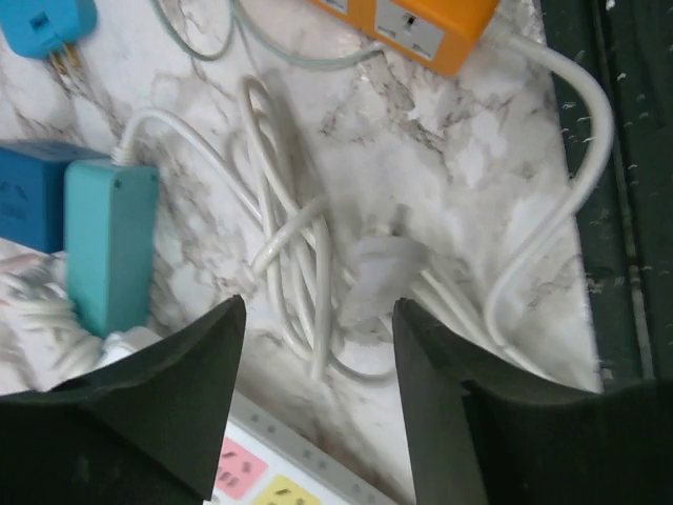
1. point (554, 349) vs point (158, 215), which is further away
Point (158, 215)
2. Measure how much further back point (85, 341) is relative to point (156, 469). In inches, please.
About 6.9 inches
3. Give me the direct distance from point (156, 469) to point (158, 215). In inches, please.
About 9.9 inches
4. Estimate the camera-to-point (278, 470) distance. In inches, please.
About 10.0 inches
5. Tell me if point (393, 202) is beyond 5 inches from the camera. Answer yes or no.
Yes
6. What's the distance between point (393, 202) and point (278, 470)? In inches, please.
About 7.1 inches
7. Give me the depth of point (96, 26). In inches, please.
About 10.7 inches
